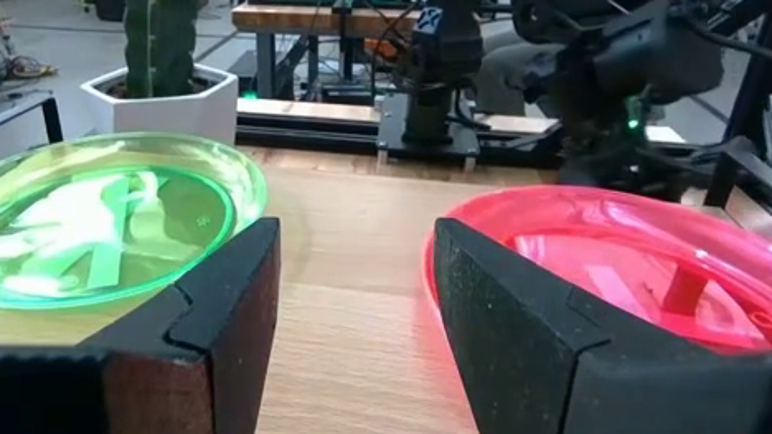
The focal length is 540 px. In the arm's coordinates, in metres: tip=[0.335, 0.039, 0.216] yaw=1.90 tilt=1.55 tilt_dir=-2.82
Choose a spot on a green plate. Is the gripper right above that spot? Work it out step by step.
Green plate: pixel (86, 220)
Where the gripper would land: below the image
Offset right in the image ≈ -0.129 m
Offset up in the image ≈ 0.150 m
Image right, in the arm's axes = (cos(yaw), sin(yaw)) = (cos(1.90), sin(1.90)) = (-0.323, 0.946)
Image up, in the arm's axes = (-sin(yaw), cos(yaw)) = (-0.946, -0.323)
Move = offset right × image right + offset up × image up = -0.129 × (-0.323, 0.946) + 0.150 × (-0.946, -0.323) = (-0.100, -0.170) m
Target = tip + move = (0.335, 0.039) + (-0.100, -0.170) = (0.235, -0.131) m
Length of the move = √((-0.100)² + (-0.170)²) = 0.197 m
Lined up (within 0.02 m)? 0.197 ≥ 0.02, so no
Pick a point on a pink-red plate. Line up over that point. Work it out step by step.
Pink-red plate: pixel (743, 296)
Where the gripper would land: below the image
Offset right in the image ≈ 0.159 m
Offset up in the image ≈ 0.079 m
Image right, in the arm's axes = (cos(yaw), sin(yaw)) = (cos(1.90), sin(1.90)) = (-0.323, 0.946)
Image up, in the arm's axes = (-sin(yaw), cos(yaw)) = (-0.946, -0.323)
Move = offset right × image right + offset up × image up = 0.159 × (-0.323, 0.946) + 0.079 × (-0.946, -0.323) = (-0.126, 0.125) m
Target = tip + move = (0.335, 0.039) + (-0.126, 0.125) = (0.209, 0.164) m
Length of the move = √((-0.126)² + 0.125²) = 0.177 m
Lined up before moving (within 0.02 m)? 0.177 ≥ 0.02, so no
